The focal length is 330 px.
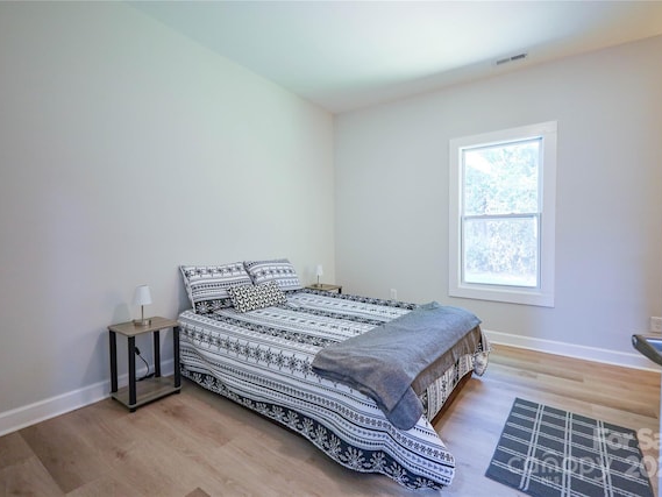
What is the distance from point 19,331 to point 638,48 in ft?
16.3

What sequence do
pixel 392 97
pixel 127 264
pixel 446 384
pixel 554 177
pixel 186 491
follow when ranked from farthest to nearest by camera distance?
1. pixel 392 97
2. pixel 554 177
3. pixel 127 264
4. pixel 446 384
5. pixel 186 491

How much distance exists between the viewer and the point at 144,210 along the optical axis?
2612mm

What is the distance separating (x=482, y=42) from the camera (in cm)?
274

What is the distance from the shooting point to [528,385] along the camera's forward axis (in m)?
2.45

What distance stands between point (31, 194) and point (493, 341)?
4.01m

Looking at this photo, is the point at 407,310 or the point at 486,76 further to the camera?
the point at 486,76

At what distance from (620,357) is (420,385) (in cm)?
236

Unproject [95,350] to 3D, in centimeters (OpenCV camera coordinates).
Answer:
(-164, 72, 235)

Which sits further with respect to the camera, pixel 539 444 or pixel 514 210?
pixel 514 210

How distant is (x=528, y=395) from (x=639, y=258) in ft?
5.14

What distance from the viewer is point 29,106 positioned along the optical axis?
81.3 inches

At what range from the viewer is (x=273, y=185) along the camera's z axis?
3.70m

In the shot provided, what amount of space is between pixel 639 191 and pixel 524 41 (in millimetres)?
1590

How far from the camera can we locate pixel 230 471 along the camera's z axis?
1.64 m

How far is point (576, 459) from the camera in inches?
65.3

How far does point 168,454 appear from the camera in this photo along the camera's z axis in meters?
1.77

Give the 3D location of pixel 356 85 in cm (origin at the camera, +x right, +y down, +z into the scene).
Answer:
(29, -179, 360)

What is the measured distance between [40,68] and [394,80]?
2917 mm

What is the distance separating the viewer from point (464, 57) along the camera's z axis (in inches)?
117

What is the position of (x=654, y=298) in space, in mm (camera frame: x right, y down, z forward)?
(2682, 415, 2629)

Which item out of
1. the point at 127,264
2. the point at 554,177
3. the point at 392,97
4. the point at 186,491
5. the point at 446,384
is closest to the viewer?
the point at 186,491
